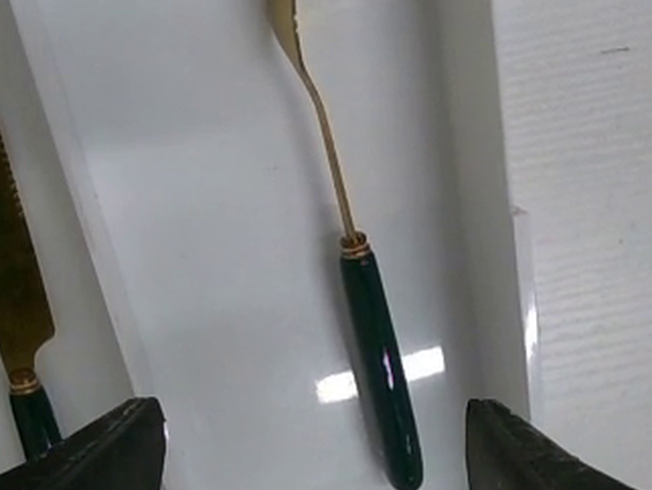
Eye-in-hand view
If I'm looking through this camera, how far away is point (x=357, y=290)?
226 mm
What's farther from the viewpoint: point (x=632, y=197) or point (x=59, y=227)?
point (x=632, y=197)
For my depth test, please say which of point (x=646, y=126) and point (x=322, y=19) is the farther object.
point (x=646, y=126)
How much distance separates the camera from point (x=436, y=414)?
254 mm
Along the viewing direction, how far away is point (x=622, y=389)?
273 mm
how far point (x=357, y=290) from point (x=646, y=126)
104 mm
